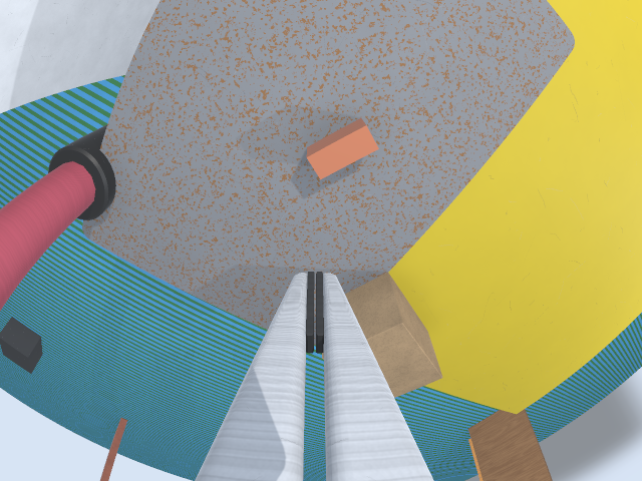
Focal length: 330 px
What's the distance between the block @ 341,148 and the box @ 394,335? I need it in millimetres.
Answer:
189
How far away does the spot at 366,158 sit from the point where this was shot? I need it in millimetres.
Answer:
306
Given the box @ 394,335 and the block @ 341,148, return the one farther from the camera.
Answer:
box
